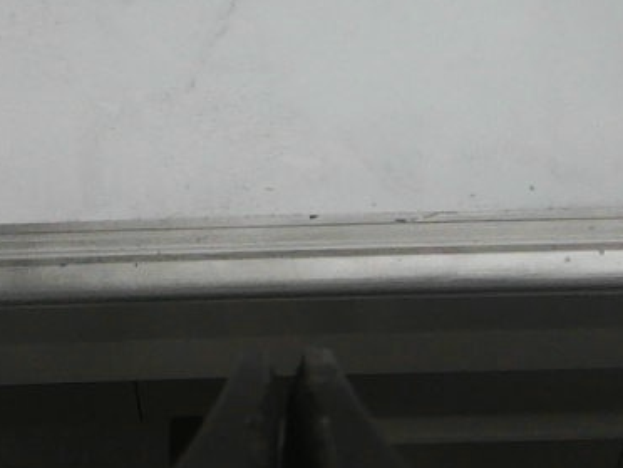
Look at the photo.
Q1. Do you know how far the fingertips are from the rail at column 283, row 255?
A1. 8.9 cm in a straight line.

